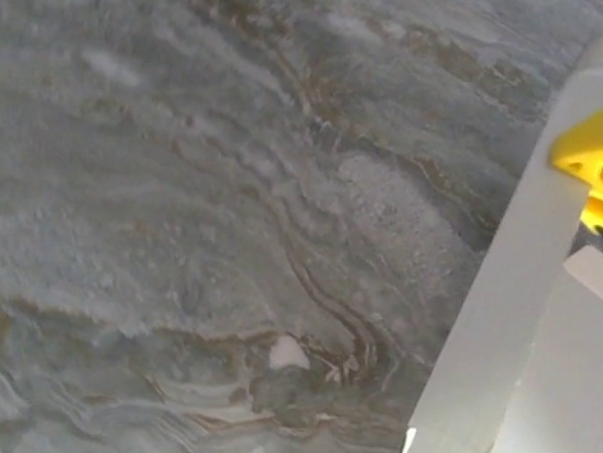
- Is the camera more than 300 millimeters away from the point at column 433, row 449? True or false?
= false
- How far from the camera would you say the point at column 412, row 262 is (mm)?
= 351
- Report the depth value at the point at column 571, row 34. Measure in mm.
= 473
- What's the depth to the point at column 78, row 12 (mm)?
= 338
